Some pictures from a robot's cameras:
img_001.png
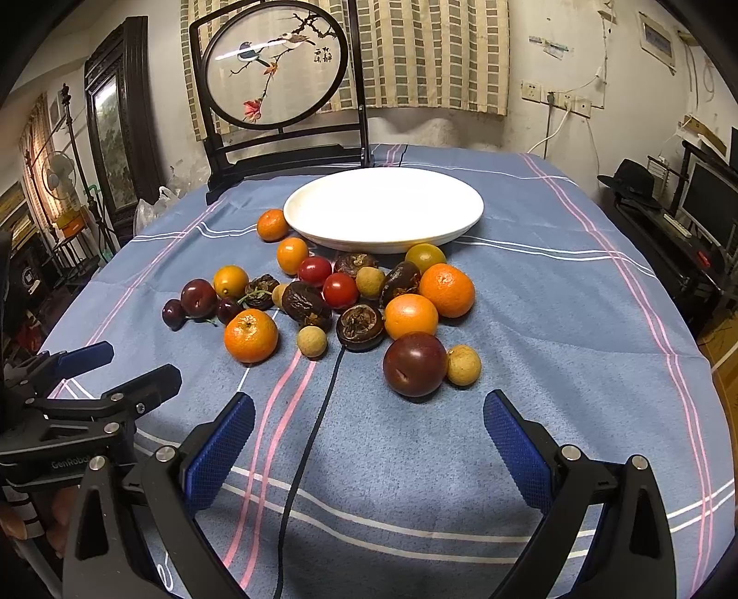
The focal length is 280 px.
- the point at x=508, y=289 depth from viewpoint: 0.249 m
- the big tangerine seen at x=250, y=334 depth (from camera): 0.197 m
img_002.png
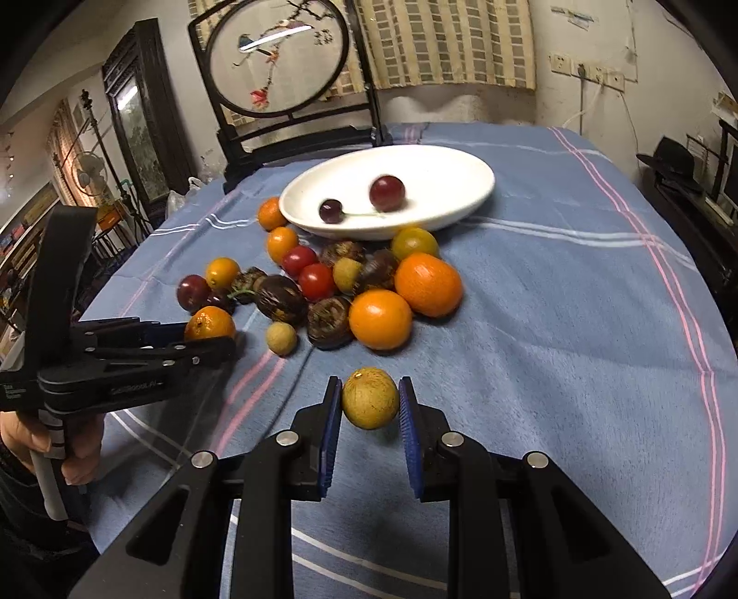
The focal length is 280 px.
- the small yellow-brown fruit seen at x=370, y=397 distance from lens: 0.109 m
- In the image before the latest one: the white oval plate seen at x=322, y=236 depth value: 0.270 m
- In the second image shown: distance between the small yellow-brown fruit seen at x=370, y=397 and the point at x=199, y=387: 0.160 m
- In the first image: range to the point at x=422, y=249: 0.248 m
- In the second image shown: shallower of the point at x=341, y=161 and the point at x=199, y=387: the point at x=199, y=387
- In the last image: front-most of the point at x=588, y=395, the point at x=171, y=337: the point at x=588, y=395
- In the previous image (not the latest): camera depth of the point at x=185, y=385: 0.194 m
